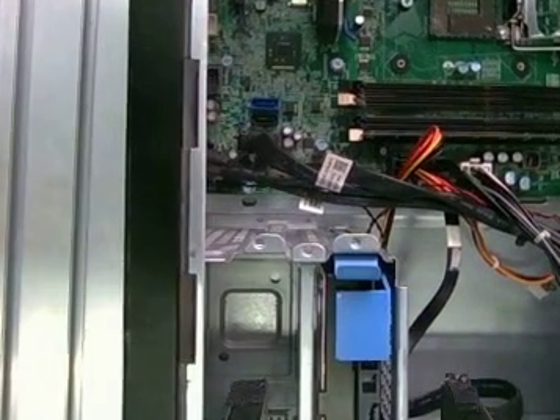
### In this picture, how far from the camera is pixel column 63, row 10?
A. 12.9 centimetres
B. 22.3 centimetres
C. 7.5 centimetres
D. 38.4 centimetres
D

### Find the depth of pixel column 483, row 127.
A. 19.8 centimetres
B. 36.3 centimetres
B

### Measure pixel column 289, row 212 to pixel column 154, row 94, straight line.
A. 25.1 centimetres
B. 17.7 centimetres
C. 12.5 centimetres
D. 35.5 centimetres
B

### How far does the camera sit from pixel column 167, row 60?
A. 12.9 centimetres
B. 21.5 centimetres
B

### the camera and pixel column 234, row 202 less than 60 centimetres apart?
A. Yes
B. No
A

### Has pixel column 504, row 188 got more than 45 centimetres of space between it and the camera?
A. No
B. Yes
A

